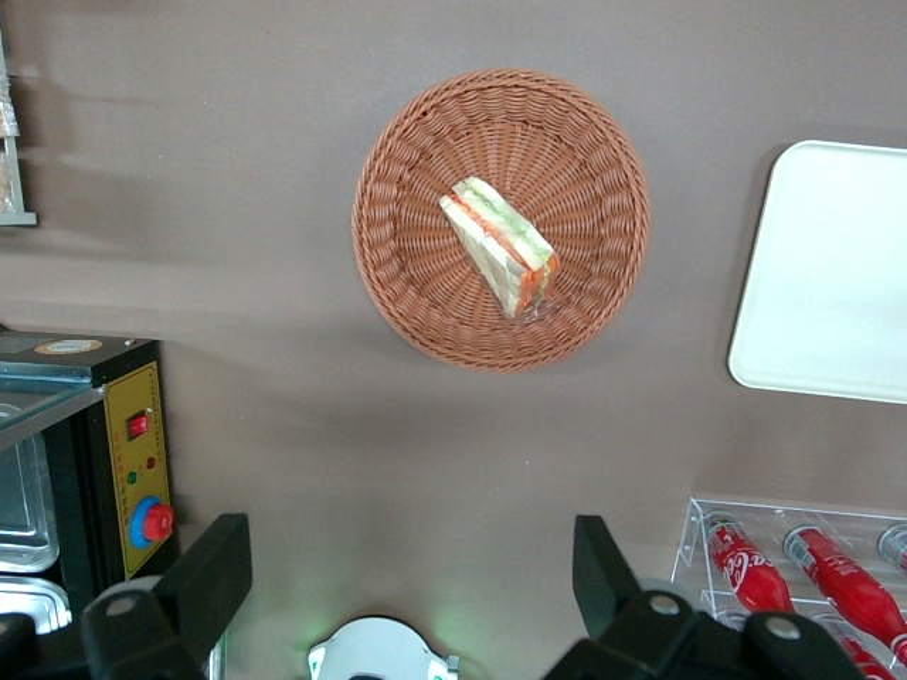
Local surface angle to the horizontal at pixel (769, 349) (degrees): 1
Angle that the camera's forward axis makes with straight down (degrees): 14
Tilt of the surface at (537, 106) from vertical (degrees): 31
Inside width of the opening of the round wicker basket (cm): 27.3
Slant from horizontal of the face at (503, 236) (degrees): 47
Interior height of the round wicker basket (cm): 4.5
